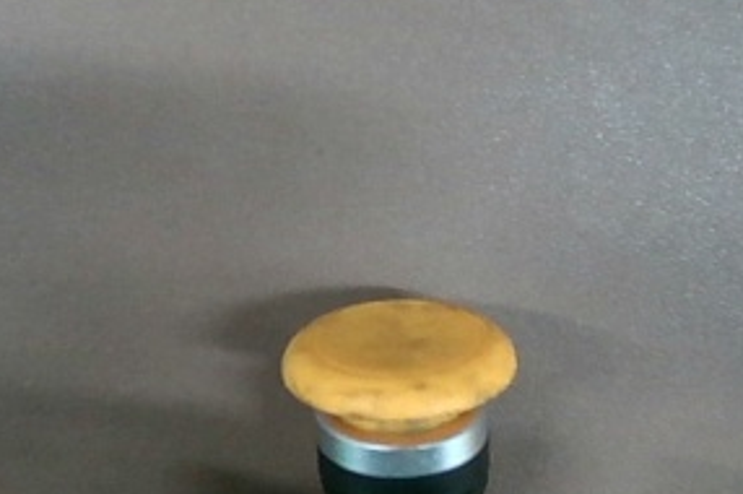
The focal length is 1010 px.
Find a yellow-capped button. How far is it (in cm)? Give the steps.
Pixel: (388, 365)
Edge pixels: (284, 366), (515, 366)
Size in pixels = 515 - 284 = 231 px
Actual size ≈ 3.8 cm
Depth = focal length · actual size / size in pixels = 1010 · 3.8 / 231 = 16.6 cm
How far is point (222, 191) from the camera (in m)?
0.197
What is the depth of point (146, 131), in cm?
19.7
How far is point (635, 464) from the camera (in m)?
0.198
